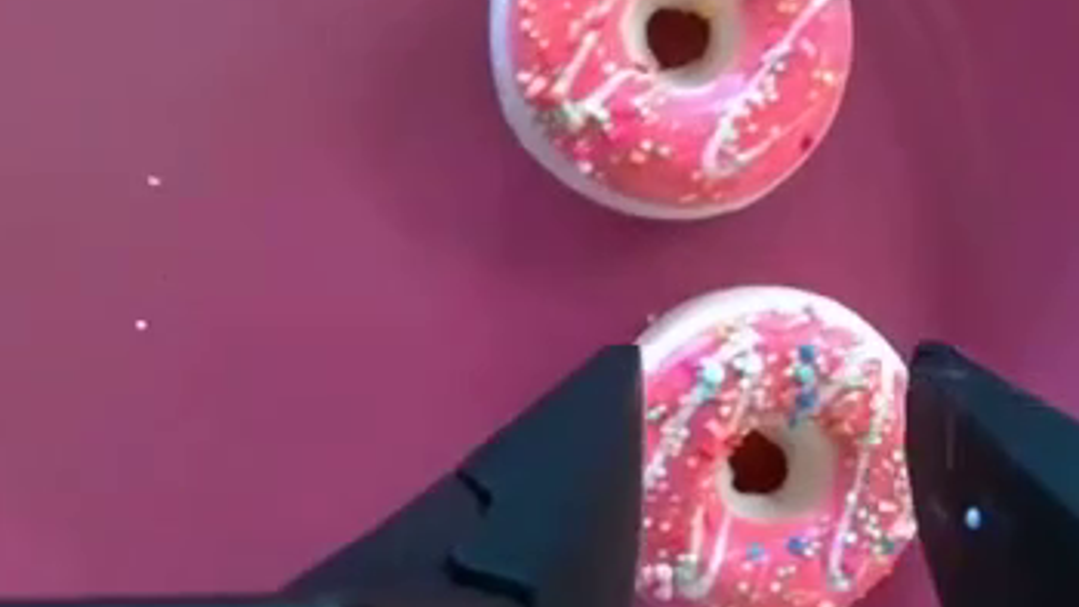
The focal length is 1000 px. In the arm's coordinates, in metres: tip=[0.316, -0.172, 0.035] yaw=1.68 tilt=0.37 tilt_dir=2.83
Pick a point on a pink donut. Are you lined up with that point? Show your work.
Pink donut: pixel (759, 463)
Where the gripper would land: (731, 347)
Offset right in the picture ≈ 0.005 m
Offset up in the picture ≈ -0.018 m
Picture right, in the arm's axes = (cos(yaw), sin(yaw)) = (cos(1.68), sin(1.68)) = (-0.109, 0.994)
Picture up, in the arm's axes = (-sin(yaw), cos(yaw)) = (-0.994, -0.109)
Move = offset right × picture right + offset up × picture up = 0.005 × (-0.109, 0.994) + (-0.018) × (-0.994, -0.109) = (0.017, 0.007) m
Target = tip + move = (0.316, -0.172) + (0.017, 0.007) = (0.333, -0.165) m
Length of the move = √(0.017² + 0.007²) = 0.018 m
Lined up (within 0.02 m)? 0.018 < 0.02, so yes
